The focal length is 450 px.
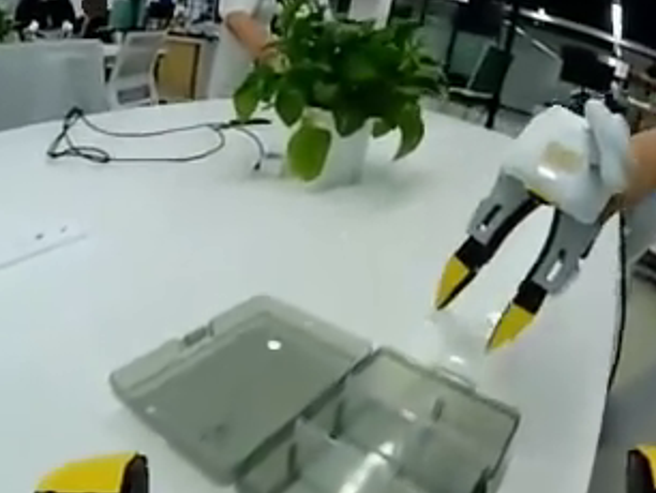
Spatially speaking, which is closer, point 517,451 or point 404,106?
point 517,451

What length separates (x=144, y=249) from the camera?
18.91 inches

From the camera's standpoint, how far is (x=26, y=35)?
2.78 m

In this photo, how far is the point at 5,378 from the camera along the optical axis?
0.28 m

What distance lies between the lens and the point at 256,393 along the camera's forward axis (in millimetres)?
293

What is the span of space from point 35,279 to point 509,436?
1.466 feet

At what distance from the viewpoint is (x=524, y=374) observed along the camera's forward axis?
386 millimetres

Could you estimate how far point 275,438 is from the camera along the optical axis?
24.2 cm

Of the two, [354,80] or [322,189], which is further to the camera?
[322,189]

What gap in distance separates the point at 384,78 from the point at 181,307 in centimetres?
45.3

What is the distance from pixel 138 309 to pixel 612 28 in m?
6.25

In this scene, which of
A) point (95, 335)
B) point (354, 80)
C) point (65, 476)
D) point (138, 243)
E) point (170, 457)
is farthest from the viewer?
point (354, 80)

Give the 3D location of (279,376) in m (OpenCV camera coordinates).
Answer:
(-0.036, 0.092, 0.313)

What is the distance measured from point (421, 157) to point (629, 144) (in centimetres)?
86.8

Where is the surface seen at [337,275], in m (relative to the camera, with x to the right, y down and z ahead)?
(0.011, 0.032, 0.502)

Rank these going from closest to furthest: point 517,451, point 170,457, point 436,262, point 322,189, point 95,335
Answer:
point 170,457, point 517,451, point 95,335, point 436,262, point 322,189

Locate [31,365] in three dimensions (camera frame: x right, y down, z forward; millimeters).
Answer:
(-240, 91, 295)

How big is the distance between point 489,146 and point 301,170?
0.95 metres

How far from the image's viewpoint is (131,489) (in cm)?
8.3

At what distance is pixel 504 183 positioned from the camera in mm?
327

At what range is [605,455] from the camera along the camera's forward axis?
0.982ft

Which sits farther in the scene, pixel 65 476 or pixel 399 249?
pixel 399 249

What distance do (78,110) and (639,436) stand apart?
942 mm
